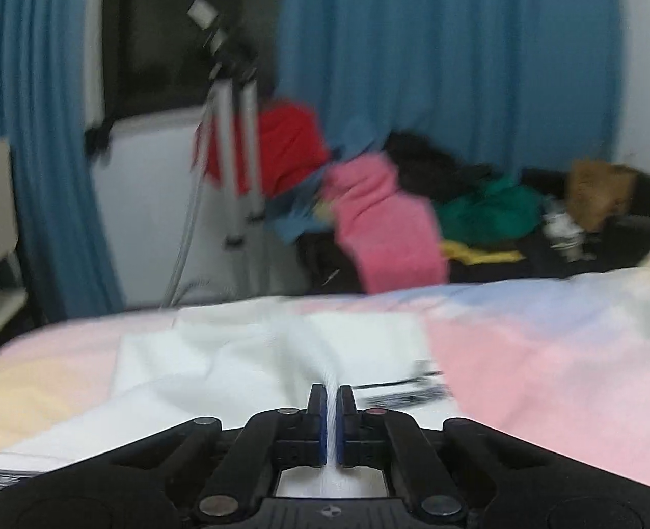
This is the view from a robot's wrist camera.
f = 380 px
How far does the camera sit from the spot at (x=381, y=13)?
Around 4.1 ft.
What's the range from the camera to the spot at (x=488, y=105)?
Around 4.5 ft.
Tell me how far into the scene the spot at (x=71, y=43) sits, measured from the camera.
Around 3.8 ft.
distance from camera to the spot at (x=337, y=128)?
Around 4.6 ft.
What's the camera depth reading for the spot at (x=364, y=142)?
Around 4.5 ft.
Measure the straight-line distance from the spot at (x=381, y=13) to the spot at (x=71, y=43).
Around 4.1 ft.
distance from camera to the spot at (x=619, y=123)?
Around 4.4 ft.
